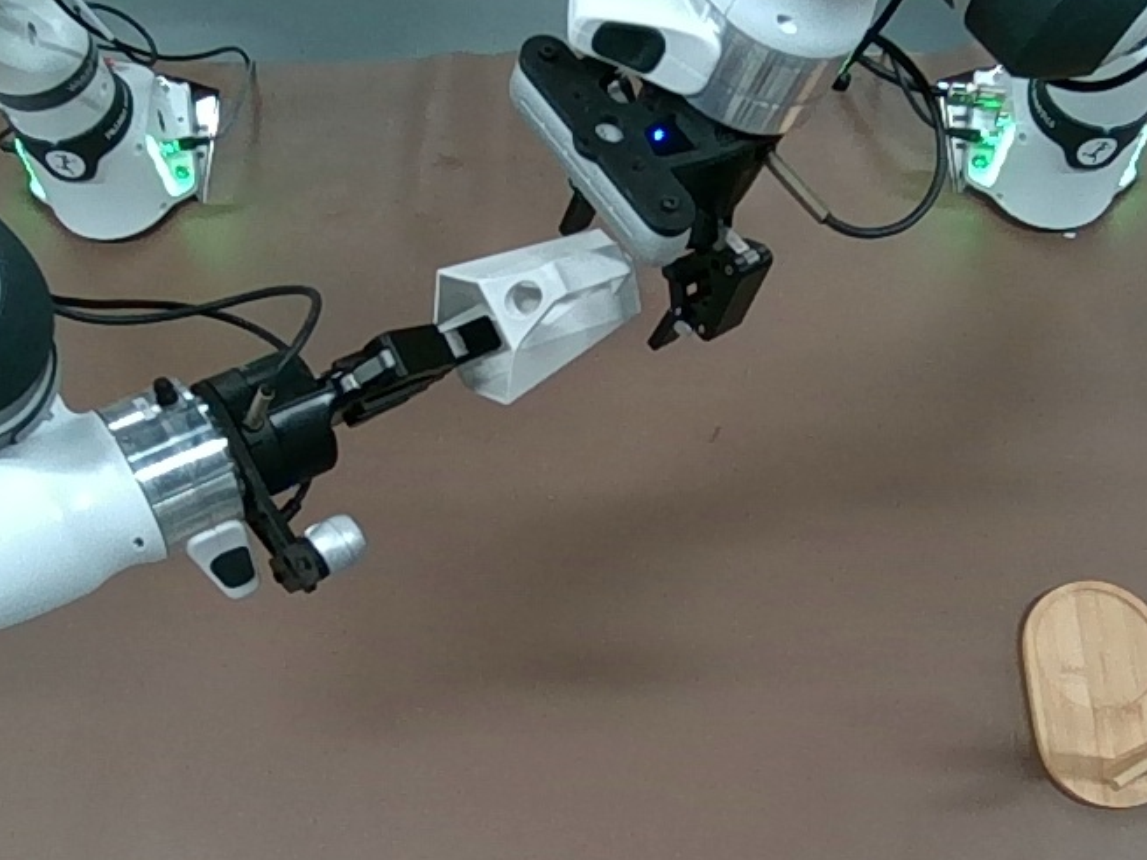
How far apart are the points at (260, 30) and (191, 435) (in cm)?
224.2
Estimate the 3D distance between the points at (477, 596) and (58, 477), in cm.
59.7
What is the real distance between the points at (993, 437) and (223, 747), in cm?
84.1
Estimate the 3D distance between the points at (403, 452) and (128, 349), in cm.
33.8
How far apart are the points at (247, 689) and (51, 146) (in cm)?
59.4
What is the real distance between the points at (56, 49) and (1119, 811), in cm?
122.2
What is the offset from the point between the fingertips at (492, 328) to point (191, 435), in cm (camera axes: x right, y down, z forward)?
-14.9, 8.2, -11.8
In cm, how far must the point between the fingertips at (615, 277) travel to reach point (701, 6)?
22.4
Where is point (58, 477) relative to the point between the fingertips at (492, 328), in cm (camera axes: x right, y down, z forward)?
-20.7, 10.7, -14.4
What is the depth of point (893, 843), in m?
1.05
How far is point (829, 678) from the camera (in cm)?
110.6
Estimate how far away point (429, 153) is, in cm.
132.7
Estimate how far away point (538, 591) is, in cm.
114.4
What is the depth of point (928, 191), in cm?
131.2
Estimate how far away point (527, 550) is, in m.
1.17
